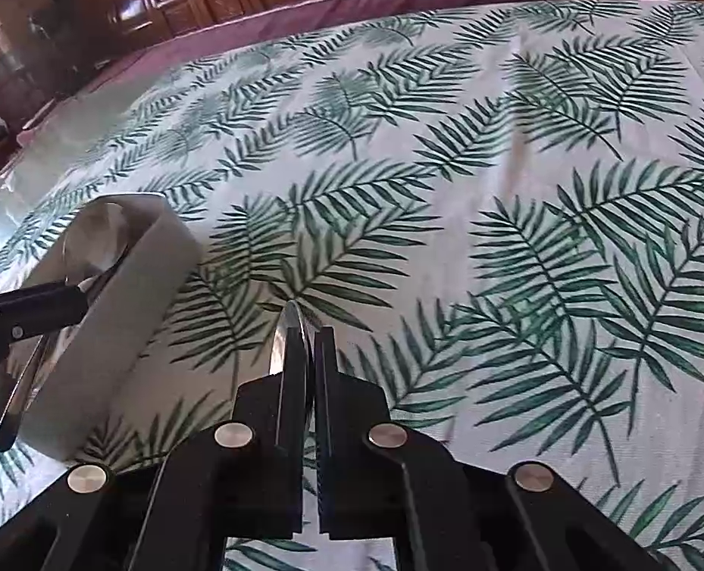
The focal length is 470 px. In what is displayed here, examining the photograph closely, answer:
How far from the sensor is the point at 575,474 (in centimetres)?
17.4

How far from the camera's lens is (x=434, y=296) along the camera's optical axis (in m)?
0.259

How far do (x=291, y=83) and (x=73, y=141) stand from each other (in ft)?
1.496

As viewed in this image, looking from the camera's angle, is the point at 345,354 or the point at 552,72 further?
the point at 552,72

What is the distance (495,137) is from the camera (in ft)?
1.076

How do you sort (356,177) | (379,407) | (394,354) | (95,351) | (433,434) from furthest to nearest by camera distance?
(356,177) > (95,351) > (394,354) > (433,434) > (379,407)

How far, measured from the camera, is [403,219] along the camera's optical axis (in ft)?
0.998

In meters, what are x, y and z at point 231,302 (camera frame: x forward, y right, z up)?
(0.307, -0.080, -0.012)

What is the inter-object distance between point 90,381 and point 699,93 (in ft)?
1.655

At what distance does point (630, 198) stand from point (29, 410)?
387 mm

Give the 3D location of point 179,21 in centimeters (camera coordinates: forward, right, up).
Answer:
(139.7, -61.2, 94.0)

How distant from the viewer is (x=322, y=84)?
47.9 cm

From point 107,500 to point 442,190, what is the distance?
0.285m

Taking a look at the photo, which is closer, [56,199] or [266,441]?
[266,441]

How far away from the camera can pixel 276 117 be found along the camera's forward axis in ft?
1.508

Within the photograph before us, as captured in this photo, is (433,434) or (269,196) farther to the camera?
(269,196)

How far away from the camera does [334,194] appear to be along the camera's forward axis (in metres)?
0.345

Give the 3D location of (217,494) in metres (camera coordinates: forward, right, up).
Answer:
(0.068, -0.021, -0.035)

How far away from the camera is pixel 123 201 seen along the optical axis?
1.154ft

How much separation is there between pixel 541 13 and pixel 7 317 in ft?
1.875

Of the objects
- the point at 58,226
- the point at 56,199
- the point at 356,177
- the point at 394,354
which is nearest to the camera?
the point at 394,354

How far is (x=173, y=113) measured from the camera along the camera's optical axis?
57.4cm

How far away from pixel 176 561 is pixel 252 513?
19 mm
